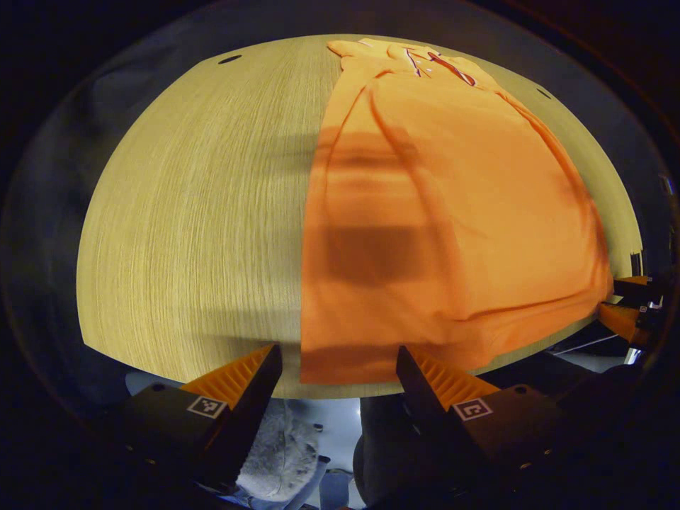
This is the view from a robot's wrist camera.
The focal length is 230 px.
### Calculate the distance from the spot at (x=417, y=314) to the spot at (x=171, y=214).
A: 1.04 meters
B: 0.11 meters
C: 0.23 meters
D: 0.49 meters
C

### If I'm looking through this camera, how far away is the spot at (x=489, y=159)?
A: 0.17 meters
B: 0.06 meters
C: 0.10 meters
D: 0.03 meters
A

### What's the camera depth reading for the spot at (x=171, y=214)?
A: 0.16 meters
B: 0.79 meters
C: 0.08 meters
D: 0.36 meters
A

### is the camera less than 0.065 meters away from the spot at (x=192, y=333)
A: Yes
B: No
B

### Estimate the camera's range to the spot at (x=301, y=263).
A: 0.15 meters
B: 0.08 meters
A

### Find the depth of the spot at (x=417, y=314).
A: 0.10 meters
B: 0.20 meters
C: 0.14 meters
C

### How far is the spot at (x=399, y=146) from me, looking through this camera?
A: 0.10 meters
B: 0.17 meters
B

